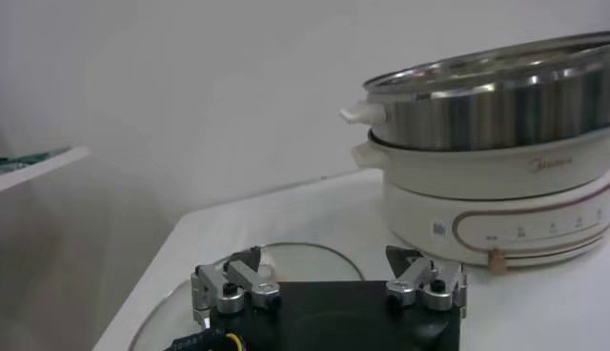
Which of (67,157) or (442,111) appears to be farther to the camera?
(67,157)

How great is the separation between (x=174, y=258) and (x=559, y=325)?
532 millimetres

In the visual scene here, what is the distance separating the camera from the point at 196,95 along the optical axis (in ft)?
2.199

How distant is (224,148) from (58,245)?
0.472 m

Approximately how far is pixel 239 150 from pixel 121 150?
0.260 m

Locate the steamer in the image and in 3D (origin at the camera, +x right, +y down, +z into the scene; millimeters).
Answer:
[496, 100], at (173, -71, 285)

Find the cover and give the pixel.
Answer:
(287, 262)

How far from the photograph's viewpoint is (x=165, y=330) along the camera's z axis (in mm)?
369

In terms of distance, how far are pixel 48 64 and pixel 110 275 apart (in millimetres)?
499

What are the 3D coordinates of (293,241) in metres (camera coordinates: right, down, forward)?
(-0.025, 0.104, 0.515)

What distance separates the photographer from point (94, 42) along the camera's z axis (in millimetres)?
620

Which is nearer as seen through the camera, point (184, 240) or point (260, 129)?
point (184, 240)

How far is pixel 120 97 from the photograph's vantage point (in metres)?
0.657

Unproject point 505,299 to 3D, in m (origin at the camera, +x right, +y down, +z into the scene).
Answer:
(0.201, 0.123, 0.315)

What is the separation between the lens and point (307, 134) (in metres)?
0.718

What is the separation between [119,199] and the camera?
0.726 metres

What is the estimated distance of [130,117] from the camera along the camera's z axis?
67.1 cm

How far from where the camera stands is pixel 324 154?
73.7 centimetres

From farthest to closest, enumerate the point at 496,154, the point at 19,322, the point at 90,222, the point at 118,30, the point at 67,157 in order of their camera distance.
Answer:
the point at 19,322, the point at 90,222, the point at 118,30, the point at 67,157, the point at 496,154
